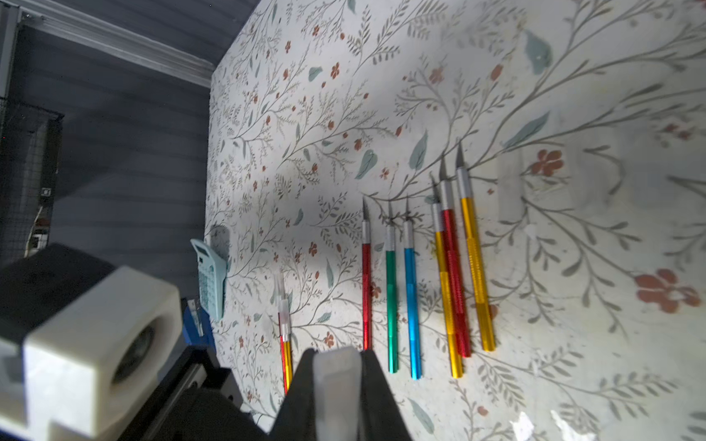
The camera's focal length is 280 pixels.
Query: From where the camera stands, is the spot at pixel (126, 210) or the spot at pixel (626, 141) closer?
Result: spot at pixel (626, 141)
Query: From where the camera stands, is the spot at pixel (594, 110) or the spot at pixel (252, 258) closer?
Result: spot at pixel (594, 110)
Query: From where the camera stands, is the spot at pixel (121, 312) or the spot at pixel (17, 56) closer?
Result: spot at pixel (121, 312)
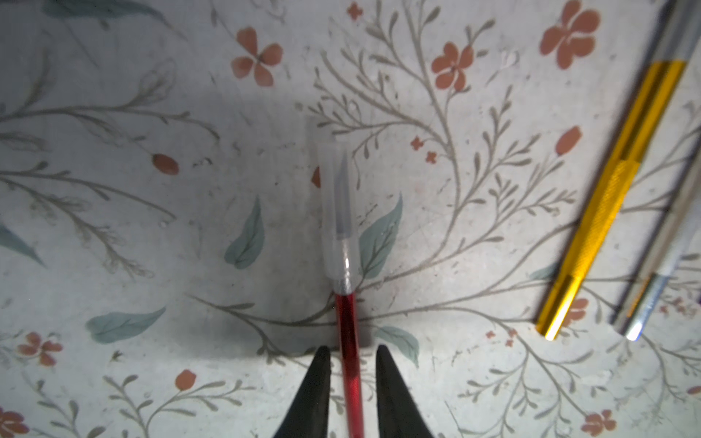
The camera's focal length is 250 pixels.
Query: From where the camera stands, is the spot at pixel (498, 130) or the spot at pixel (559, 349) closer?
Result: spot at pixel (498, 130)
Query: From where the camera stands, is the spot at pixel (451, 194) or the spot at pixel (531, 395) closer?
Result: spot at pixel (451, 194)
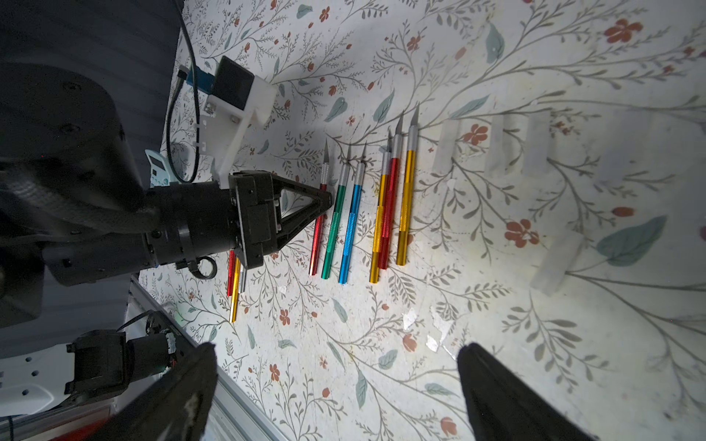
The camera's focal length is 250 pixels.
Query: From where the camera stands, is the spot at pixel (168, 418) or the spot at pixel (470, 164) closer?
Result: spot at pixel (168, 418)
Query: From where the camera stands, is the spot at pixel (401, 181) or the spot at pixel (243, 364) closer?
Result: spot at pixel (401, 181)
